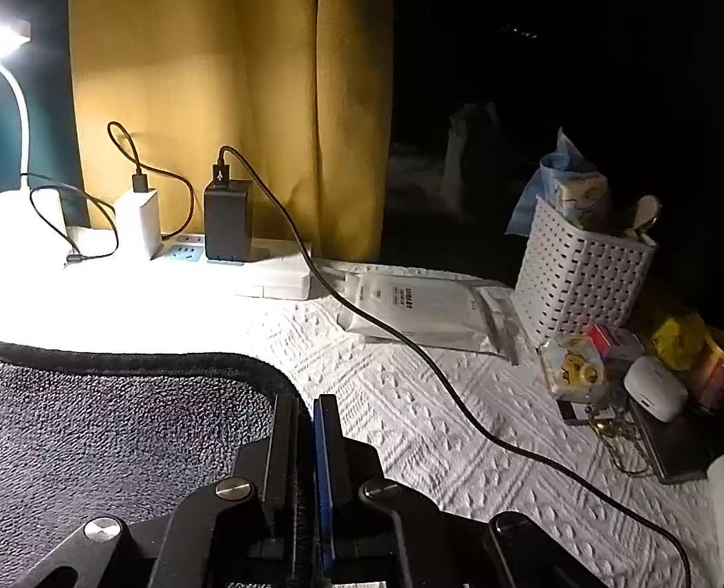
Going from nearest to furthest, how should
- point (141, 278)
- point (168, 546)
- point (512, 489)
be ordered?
point (168, 546)
point (512, 489)
point (141, 278)

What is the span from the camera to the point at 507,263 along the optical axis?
44.8 centimetres

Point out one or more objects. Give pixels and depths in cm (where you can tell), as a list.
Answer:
- black cable (454, 397)
- white basket (584, 271): 31.9 cm
- towel (0, 450): 12.0 cm

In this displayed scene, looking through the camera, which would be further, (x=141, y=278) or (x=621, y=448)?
(x=141, y=278)

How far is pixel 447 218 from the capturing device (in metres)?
0.429

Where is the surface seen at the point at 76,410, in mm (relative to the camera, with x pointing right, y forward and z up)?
(-113, 138, -48)

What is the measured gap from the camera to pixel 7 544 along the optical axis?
9.5 centimetres

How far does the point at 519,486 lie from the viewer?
0.230 metres

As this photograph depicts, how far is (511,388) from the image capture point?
310 mm

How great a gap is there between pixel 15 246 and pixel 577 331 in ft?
1.812

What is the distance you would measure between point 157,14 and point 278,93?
13.9 centimetres

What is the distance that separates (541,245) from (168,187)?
0.370 meters

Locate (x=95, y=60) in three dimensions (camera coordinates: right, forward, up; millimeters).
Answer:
(-254, 310, 234)

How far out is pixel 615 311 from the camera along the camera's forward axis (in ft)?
1.102

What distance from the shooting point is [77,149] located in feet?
1.212

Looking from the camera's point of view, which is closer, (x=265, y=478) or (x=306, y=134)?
(x=265, y=478)

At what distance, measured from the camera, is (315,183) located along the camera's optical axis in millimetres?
386

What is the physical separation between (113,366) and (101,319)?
191 mm
